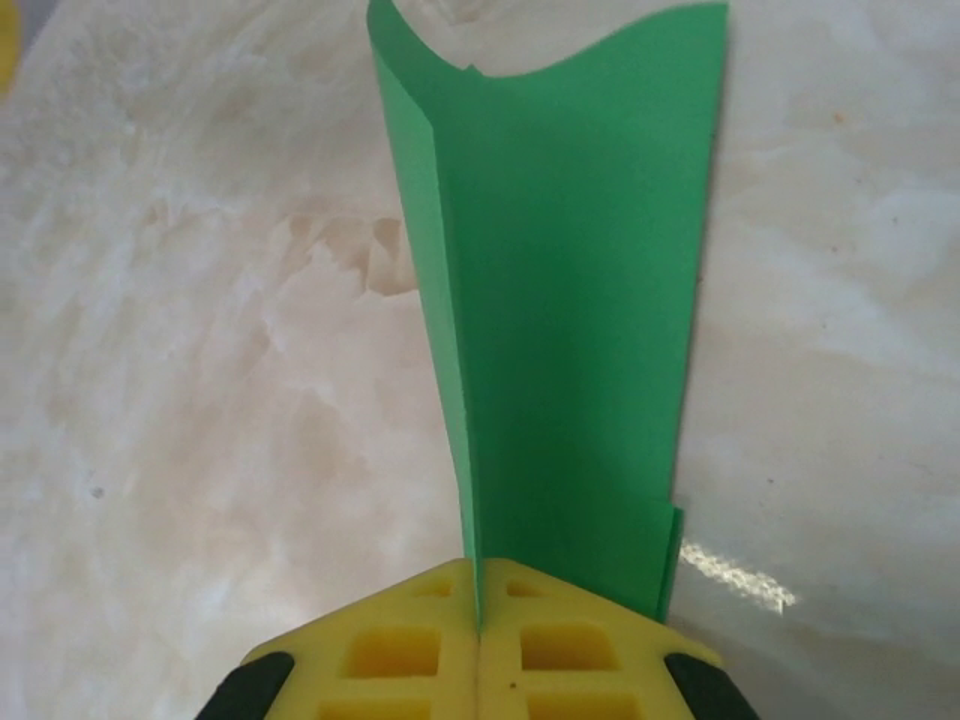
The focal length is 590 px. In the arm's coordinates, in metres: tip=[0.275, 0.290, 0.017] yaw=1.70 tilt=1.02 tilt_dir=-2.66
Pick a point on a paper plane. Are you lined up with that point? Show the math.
Paper plane: pixel (572, 299)
Going straight down, the gripper lands at: (508, 594)
Offset right in the image ≈ 0.017 m
Offset up in the image ≈ 0.051 m
Image right, in the arm's axes = (cos(yaw), sin(yaw)) = (cos(1.70), sin(1.70)) = (-0.129, 0.992)
Image up, in the arm's axes = (-sin(yaw), cos(yaw)) = (-0.992, -0.129)
Move = offset right × image right + offset up × image up = 0.017 × (-0.129, 0.992) + 0.051 × (-0.992, -0.129) = (-0.053, 0.010) m
New position = tip + move = (0.275, 0.290) + (-0.053, 0.010) = (0.222, 0.300) m
Distance to move = √((-0.053)² + 0.010²) = 0.054 m
Lined up (within 0.02 m)? 0.054 ≥ 0.02, so no
